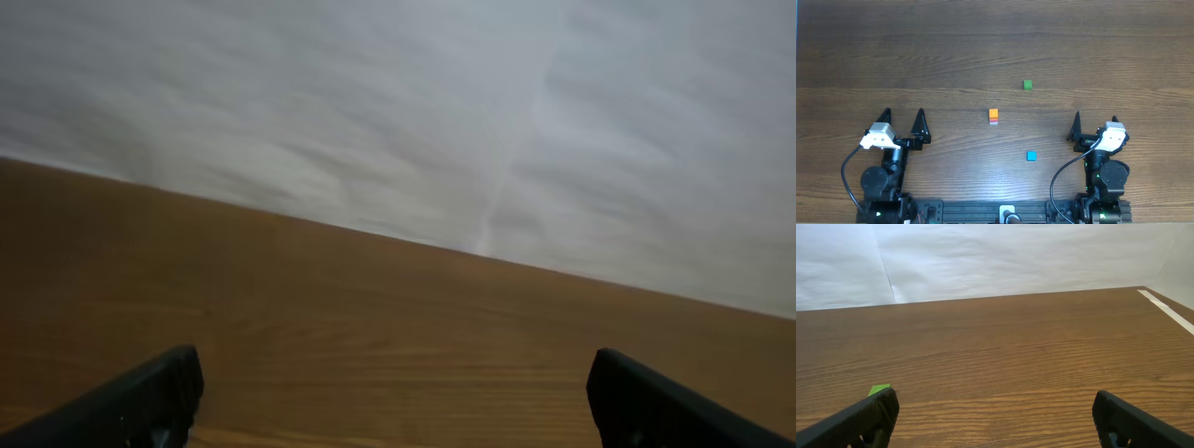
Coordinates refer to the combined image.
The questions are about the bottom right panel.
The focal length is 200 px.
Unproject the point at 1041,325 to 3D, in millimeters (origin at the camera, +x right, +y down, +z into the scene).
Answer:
(109, -29, 480)

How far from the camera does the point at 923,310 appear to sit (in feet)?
1.875

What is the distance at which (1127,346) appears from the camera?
404 millimetres

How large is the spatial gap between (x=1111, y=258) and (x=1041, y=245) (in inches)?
8.69

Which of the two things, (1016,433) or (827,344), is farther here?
(827,344)

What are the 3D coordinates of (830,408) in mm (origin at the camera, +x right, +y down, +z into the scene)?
(-251, 108, 305)

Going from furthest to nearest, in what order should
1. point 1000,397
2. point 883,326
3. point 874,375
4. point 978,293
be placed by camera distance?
point 978,293 → point 883,326 → point 874,375 → point 1000,397

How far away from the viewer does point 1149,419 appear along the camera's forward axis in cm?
6.8

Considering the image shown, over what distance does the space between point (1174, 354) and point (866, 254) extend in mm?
739

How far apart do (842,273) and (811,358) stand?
26.8 cm

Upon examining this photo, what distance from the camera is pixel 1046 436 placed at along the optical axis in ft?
0.855

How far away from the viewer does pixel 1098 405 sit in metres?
0.091

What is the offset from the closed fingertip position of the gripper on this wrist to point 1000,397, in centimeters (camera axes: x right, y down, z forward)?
(0.7, 6.2, 21.6)

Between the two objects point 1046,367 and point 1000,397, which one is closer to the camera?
point 1000,397

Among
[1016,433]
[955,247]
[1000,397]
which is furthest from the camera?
[955,247]

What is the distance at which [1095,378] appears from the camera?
0.338 meters

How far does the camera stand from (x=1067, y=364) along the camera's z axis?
368mm

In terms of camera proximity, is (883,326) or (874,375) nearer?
(874,375)

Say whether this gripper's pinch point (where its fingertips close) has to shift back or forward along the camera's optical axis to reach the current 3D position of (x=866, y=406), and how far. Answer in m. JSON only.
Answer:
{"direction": "back", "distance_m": 0.018}

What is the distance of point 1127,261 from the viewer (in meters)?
0.608

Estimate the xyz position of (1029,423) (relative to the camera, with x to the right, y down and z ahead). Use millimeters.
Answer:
(47, 116, 276)

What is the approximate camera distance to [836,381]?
35.3cm

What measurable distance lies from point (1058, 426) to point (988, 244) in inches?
18.62

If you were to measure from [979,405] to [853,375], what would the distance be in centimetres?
24.4

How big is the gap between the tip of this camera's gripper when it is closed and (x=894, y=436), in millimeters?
238

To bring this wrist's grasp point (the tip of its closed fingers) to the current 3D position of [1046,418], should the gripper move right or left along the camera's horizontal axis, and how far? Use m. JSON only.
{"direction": "right", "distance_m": 0.071}

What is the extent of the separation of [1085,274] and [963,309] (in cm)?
38.7
